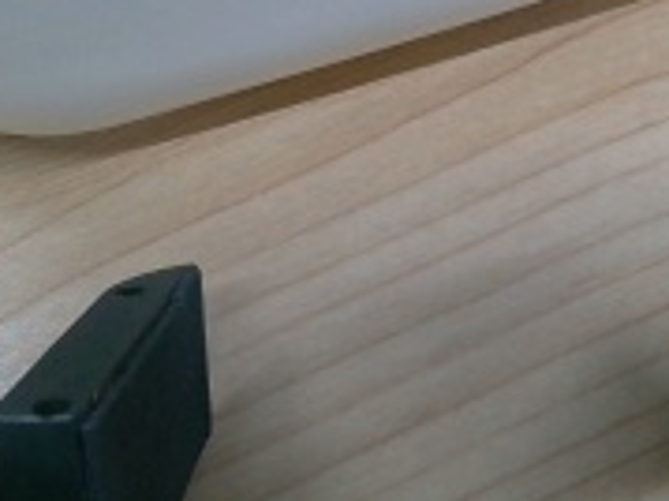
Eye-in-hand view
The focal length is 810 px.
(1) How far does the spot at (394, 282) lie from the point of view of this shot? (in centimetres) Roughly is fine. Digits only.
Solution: 12
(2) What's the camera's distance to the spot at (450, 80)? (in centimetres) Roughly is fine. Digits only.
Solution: 14
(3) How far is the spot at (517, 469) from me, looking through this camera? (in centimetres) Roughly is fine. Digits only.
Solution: 10
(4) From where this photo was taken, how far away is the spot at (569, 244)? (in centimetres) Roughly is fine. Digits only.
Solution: 12
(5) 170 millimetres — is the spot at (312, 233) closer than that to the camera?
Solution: Yes.
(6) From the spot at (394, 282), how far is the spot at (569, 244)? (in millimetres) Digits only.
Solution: 27
